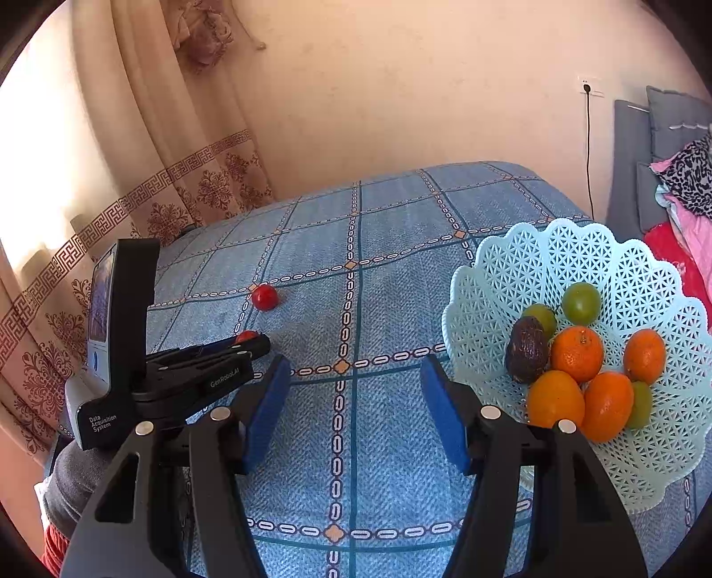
Input: Estimate depth: the spot at pixel (480, 252). [cm] Digits only.
Output: 17.4
Input: How far away does the spot at pixel (297, 116) sit from the point where this was shot (cm)? Digits only.
Output: 91.6
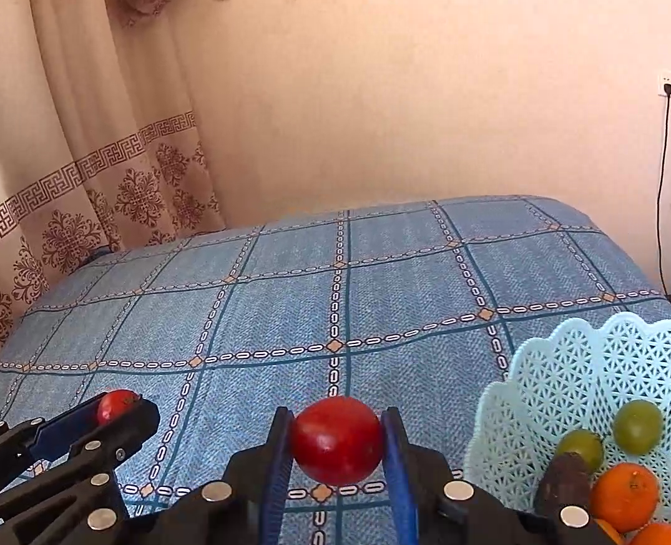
Input: Estimate depth: the spot at pixel (266, 4). [cm] Digits only.
Output: 87.5
Input: How far away does the spot at pixel (656, 382) sit from the point where this was shot (cm)? Digits only.
Output: 17.6
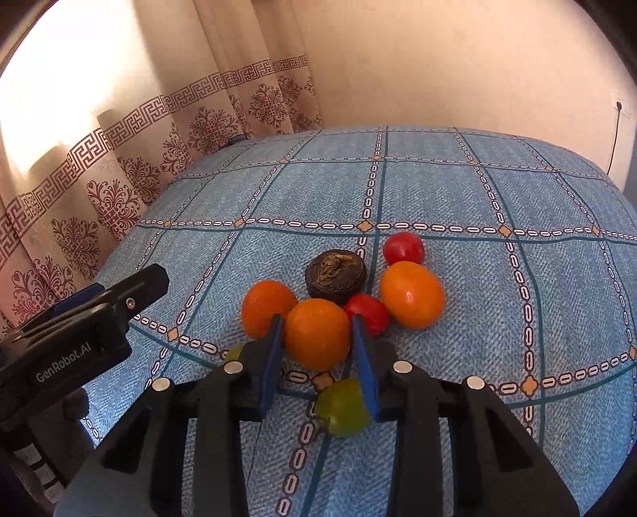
Input: Estimate depth: the spot at pixel (172, 156). [cm] Digits only.
Output: 39.6
Input: How far away does the spot at pixel (460, 180) sit from the point where this was shot (cm)? Digits only.
Output: 21.7
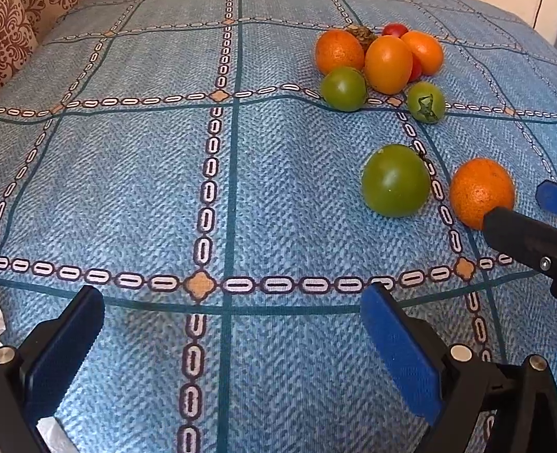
Input: Estimate depth: the spot at pixel (296, 422). [cm] Digits only.
Output: 10.1
Input: How far away does the spot at pixel (109, 443) sit from the point where this was shot (cm)? Digits only.
Output: 8.7
